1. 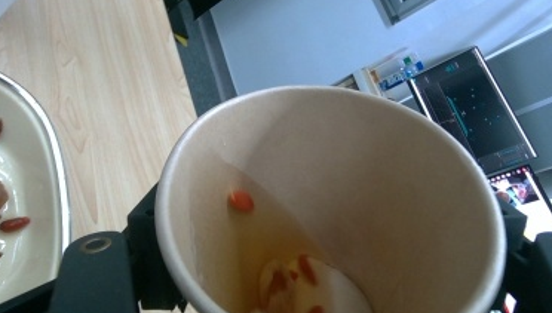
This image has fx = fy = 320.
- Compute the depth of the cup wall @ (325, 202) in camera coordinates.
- About 0.12 m.
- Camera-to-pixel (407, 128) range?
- Depth: 0.09 m.
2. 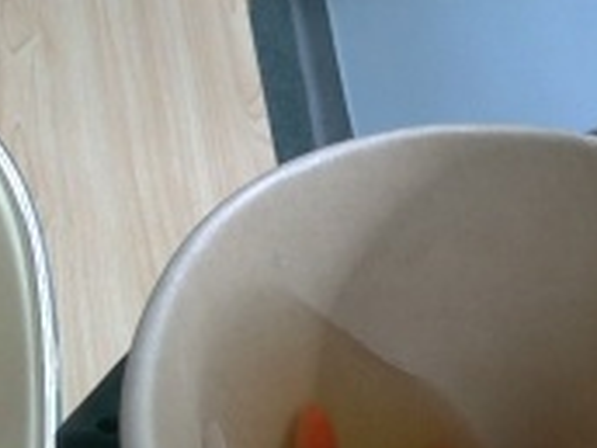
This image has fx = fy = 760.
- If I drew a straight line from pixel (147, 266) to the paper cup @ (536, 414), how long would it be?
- Close to 0.31 m.
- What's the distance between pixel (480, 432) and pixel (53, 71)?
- The distance is about 0.34 m.
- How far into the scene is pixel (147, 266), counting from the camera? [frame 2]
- 0.40 m from the camera.
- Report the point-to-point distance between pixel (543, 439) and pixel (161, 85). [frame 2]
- Roughly 0.38 m in a straight line.
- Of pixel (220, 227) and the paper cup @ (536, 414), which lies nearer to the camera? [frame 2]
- Looks like pixel (220, 227).
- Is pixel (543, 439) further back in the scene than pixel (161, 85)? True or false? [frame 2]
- false
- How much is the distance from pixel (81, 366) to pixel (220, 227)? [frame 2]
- Estimated: 0.28 m.
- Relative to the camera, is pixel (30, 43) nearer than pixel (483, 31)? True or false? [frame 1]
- true
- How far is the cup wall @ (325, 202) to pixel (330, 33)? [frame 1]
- It comes to 1.49 m.
